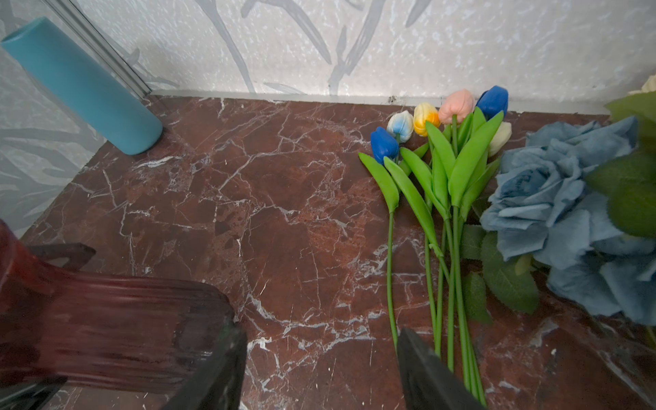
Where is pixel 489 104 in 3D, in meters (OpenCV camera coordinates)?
(0.201, -0.113, 0.273)

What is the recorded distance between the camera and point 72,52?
371 mm

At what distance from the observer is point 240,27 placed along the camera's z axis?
42.3 cm

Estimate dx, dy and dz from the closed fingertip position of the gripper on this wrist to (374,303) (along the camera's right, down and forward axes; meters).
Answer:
(0.059, 0.050, 0.160)

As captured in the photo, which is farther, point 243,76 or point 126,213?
point 243,76

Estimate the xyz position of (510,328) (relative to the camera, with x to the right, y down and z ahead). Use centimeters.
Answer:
(17.9, 10.7, 21.6)

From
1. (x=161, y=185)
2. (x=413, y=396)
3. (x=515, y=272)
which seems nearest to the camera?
(x=413, y=396)

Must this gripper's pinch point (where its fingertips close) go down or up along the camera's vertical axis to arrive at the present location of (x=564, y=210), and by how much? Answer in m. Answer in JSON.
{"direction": "up", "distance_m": 0.048}

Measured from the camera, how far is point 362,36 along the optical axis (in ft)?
1.19

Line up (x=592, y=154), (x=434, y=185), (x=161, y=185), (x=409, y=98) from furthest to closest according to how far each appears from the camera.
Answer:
(x=161, y=185) > (x=409, y=98) > (x=434, y=185) > (x=592, y=154)

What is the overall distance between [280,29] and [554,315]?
20.13 inches

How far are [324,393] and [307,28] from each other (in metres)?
0.47

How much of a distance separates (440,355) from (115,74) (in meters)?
0.90

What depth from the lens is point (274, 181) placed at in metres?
0.37

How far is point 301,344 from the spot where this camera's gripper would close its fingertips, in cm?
18.4

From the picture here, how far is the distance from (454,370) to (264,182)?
32.5 cm

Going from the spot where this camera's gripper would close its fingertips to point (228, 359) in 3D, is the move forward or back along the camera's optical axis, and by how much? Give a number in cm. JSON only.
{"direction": "back", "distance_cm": 1.9}

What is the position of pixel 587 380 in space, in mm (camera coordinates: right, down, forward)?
(220, 133, 189)

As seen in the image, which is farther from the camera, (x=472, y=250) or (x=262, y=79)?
(x=262, y=79)

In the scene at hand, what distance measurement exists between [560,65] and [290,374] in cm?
48.9

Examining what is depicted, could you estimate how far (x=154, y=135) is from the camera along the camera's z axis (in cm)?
49.6

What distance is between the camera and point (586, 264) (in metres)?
0.16

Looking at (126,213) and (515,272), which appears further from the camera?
(126,213)

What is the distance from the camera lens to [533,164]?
18.5cm

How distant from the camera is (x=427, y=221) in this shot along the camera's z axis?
26.5cm

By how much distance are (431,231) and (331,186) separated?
146 mm

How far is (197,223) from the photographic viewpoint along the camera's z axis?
372mm
